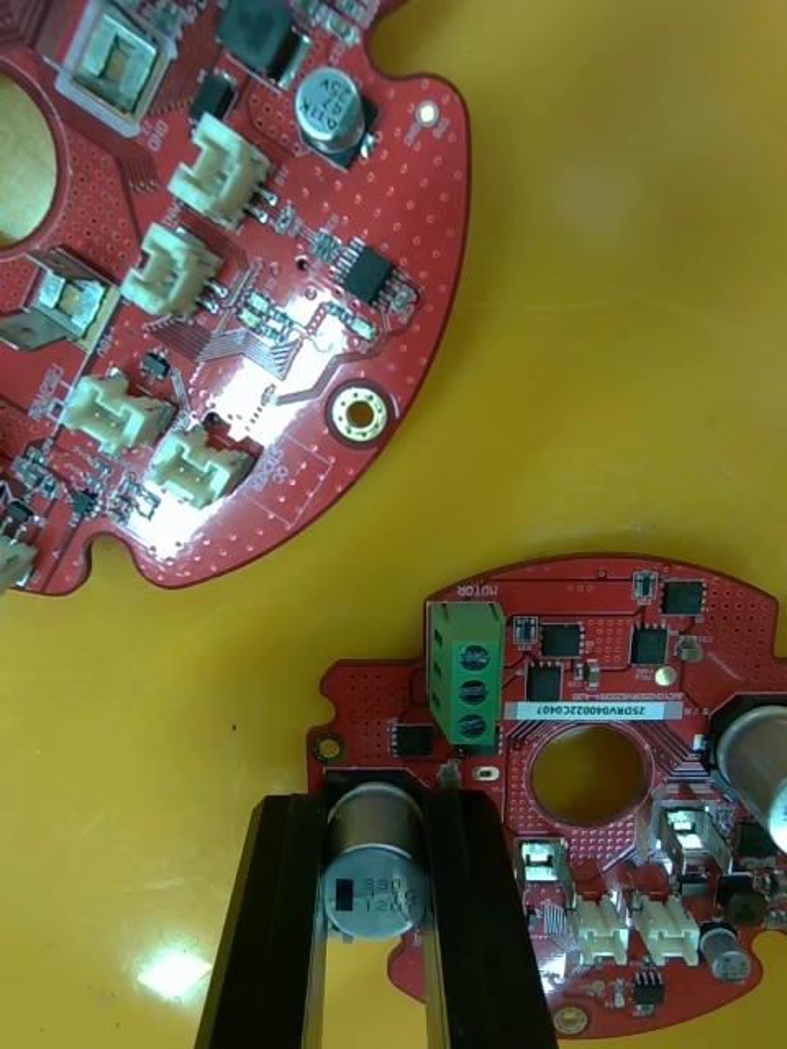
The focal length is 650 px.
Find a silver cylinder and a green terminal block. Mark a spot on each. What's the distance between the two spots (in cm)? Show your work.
Silver cylinder: at (376, 872), depth ≈ 9.0 cm
Green terminal block: at (466, 649), depth ≈ 9.0 cm
Offset across the image ≈ 3.4 cm
Depth offset = 9.0 - 9.0 = 0.0 cm
Distance = √(offset across the image² + depth offset²) = √(3.4² + 0.0²) = 3.4 cm
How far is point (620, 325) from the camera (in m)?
0.087
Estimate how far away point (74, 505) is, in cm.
7.9
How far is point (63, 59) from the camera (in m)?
0.066
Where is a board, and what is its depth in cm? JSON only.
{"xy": [310, 318], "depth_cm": 7.1}
